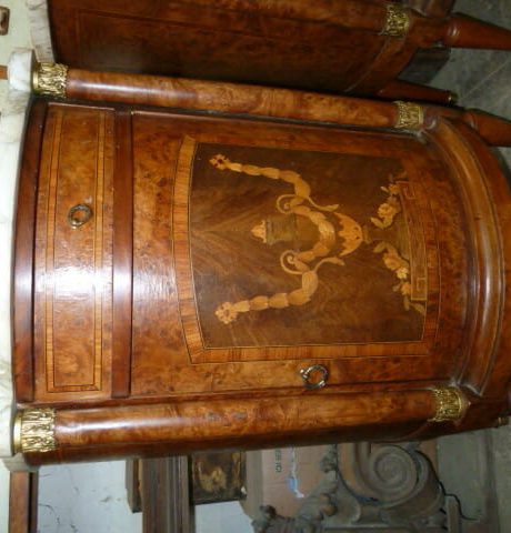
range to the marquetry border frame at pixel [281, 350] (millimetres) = 1196
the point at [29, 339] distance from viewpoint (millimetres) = 1116
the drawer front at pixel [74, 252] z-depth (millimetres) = 1144
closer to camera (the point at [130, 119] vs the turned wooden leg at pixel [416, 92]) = point at [130, 119]
